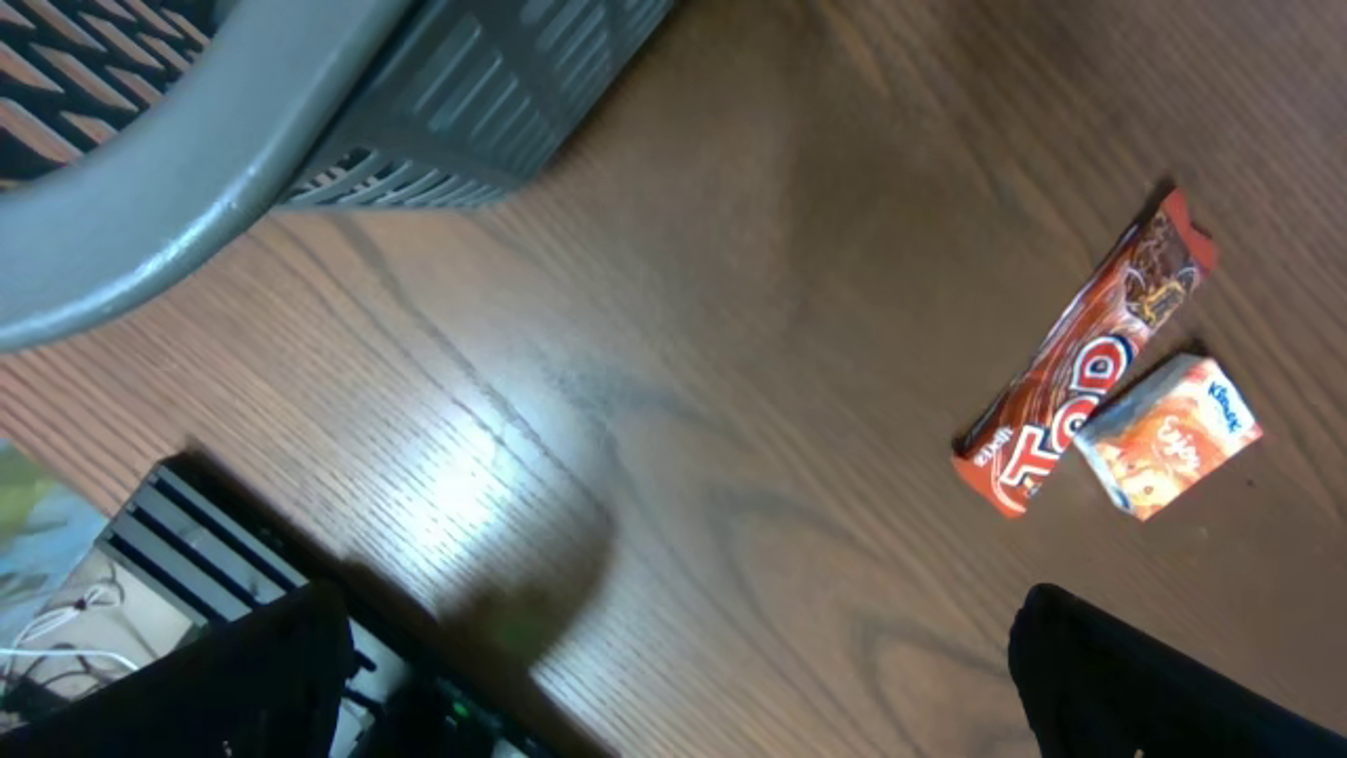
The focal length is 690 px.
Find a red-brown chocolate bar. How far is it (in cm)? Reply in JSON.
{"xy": [1158, 264], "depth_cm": 33.6}
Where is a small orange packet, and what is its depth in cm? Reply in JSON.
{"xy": [1171, 430], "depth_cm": 33.3}
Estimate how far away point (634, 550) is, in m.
0.376
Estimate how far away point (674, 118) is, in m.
0.348
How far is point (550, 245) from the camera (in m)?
0.357
